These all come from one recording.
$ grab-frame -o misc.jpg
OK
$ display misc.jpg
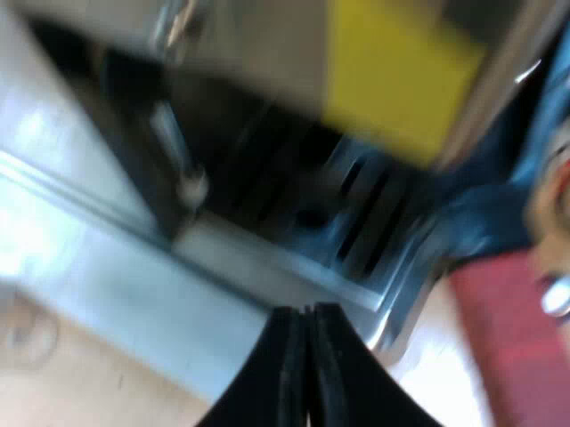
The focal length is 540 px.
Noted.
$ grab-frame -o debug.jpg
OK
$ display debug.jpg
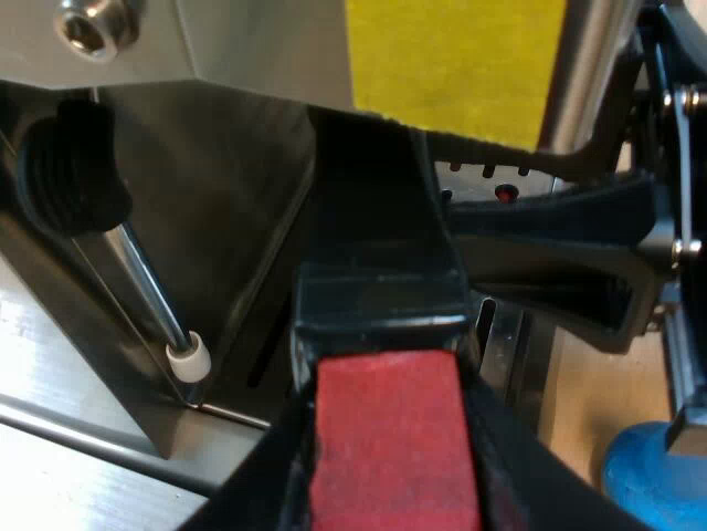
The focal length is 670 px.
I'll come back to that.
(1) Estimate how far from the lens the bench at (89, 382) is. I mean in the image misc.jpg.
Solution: The camera is 0.297 meters from the bench at (89, 382).
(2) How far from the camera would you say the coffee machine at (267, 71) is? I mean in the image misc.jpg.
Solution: That's 0.116 meters.
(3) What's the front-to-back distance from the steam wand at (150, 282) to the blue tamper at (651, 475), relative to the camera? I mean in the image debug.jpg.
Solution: 0.071 meters more distance.
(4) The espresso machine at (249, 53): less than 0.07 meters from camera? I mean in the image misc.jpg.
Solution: No
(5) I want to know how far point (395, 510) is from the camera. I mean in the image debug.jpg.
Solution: Roughly 0.076 meters from the viewpoint.
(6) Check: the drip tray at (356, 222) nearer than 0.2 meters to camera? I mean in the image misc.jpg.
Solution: No
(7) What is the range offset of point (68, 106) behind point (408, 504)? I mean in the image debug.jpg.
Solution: Approximately 0.071 meters.
